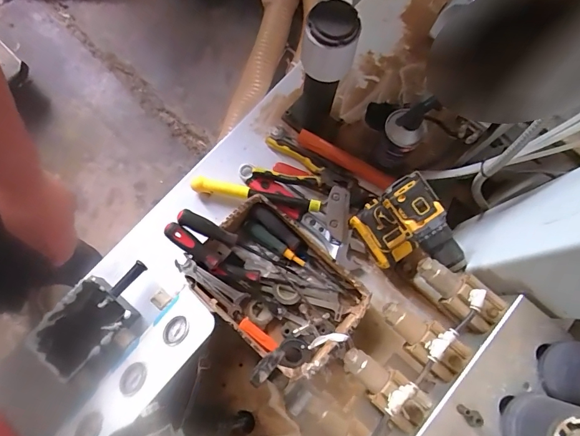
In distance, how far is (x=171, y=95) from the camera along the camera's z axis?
143.6 centimetres

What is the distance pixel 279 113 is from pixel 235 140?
0.106m

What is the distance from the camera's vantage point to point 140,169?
1374 millimetres

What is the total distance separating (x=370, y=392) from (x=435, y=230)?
22.6cm

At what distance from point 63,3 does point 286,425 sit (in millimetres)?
1678

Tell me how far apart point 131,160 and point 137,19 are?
0.527 meters

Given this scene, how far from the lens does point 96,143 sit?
1.387 m

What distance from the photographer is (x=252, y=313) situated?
72.2 cm

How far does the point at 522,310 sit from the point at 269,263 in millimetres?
416

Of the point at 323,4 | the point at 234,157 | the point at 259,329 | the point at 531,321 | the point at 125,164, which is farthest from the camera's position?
the point at 125,164

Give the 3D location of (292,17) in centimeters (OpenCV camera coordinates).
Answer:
(1.0, -73.9, 148.1)

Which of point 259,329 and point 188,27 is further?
point 188,27

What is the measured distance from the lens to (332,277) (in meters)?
0.739

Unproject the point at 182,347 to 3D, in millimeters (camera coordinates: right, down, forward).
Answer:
(-156, 188, 570)

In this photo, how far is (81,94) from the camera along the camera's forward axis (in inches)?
57.16

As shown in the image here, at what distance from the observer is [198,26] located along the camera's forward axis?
1.456 m

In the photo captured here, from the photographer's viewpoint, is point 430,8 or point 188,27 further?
point 188,27

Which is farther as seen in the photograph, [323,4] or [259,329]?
[259,329]

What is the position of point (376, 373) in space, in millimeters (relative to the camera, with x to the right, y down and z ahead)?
(99, 179, 455)

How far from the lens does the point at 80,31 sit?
1506 millimetres

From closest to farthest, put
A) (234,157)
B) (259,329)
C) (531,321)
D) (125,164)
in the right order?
1. (531,321)
2. (259,329)
3. (234,157)
4. (125,164)

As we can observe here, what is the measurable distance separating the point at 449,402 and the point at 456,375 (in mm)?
31

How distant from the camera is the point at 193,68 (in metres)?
1.432
